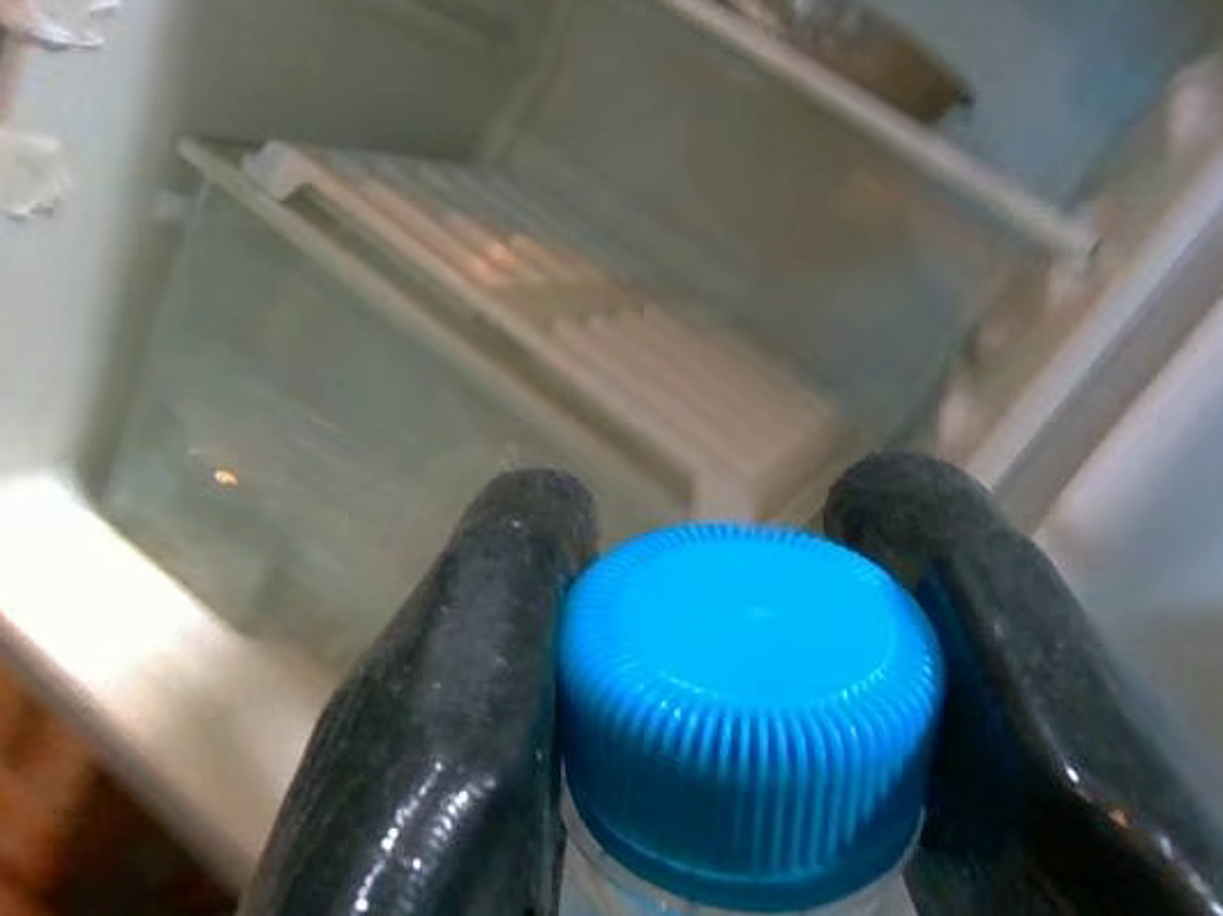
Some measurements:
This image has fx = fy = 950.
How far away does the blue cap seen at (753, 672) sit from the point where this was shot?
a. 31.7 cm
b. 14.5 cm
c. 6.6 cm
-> c. 6.6 cm
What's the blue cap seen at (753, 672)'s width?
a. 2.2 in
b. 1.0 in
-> b. 1.0 in
